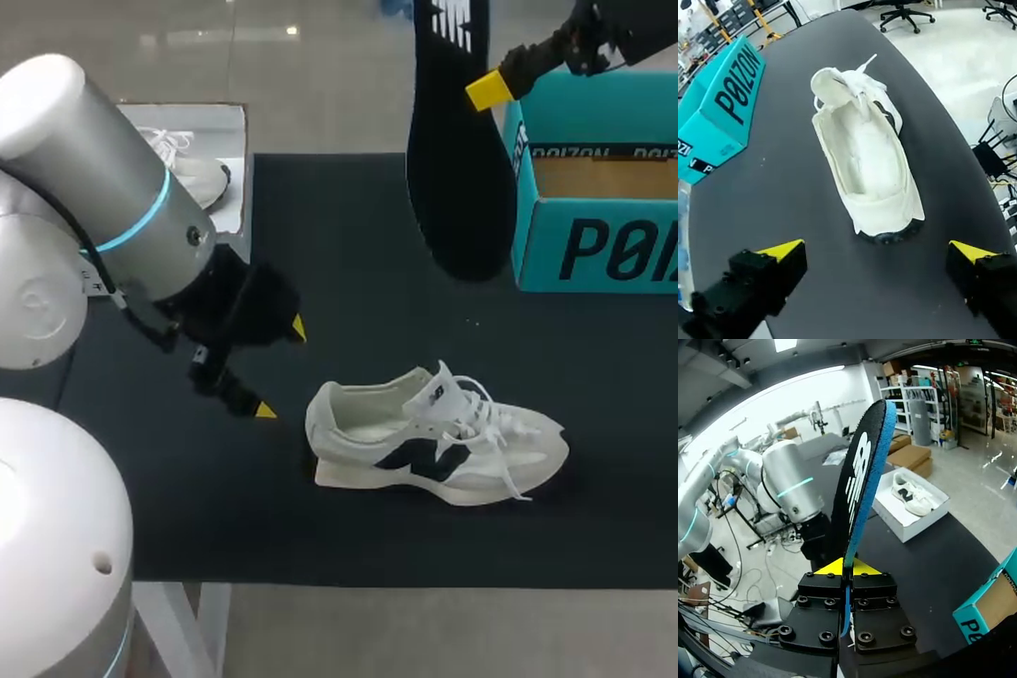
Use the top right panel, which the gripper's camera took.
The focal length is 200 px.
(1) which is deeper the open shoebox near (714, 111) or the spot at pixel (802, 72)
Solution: the spot at pixel (802, 72)
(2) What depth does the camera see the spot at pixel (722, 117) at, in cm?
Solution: 35 cm
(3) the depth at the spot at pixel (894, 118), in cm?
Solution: 28 cm
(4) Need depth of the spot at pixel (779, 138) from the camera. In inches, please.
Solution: 15 in
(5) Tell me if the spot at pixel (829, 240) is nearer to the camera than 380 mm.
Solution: yes
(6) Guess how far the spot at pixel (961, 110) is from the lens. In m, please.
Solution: 1.08 m
